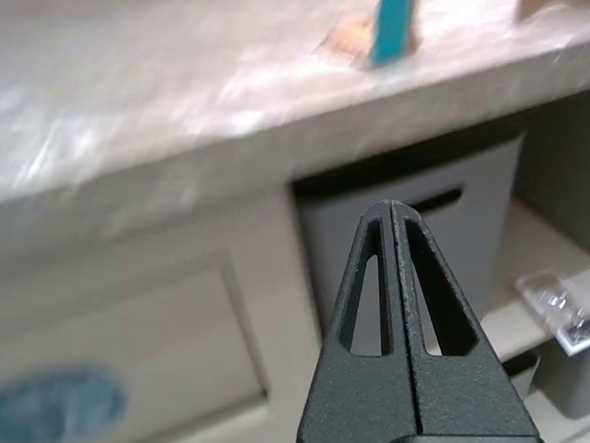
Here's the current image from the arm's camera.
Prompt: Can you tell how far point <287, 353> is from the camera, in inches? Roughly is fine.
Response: Approximately 16 inches.

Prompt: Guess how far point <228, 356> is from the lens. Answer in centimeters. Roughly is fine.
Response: Roughly 39 centimeters from the viewpoint.

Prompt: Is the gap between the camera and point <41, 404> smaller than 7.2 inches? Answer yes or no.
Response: no

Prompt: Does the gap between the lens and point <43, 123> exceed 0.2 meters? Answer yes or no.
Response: yes

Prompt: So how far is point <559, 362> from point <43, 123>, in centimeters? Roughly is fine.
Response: About 89 centimeters apart.

